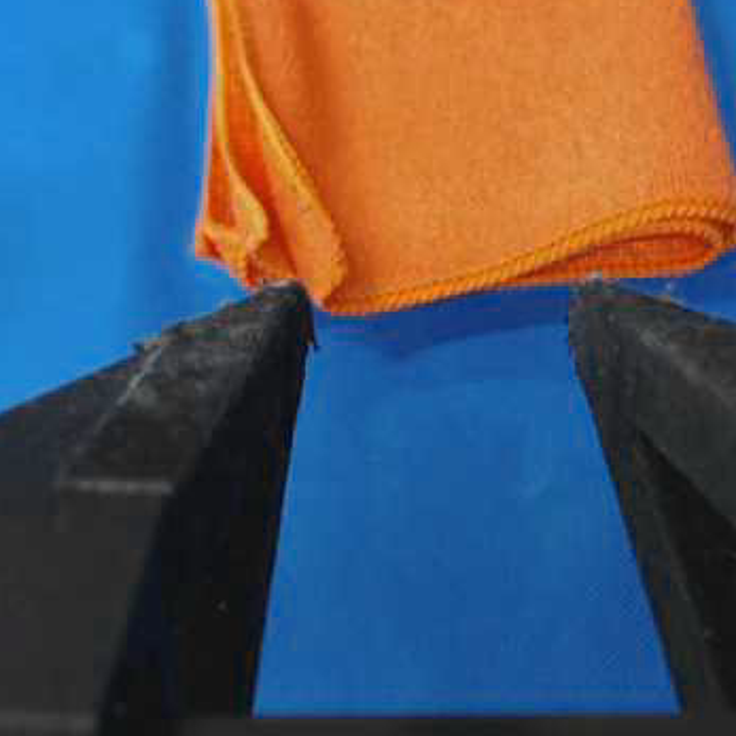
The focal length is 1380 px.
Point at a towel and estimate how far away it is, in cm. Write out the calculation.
Pixel: (461, 94)
Endpoints: (210, 125), (705, 63)
Span in pixels = sqrt((705 - 210)**2 + (125 - 63)**2) = 499 px
True span ~ 13.8 cm
Distance from the camera = focal length * true span / span in pixels = 1380 * 13.8 / 499 = 38.2 cm
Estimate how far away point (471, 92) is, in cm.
38.6
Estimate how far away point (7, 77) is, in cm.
43.4
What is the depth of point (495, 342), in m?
0.353
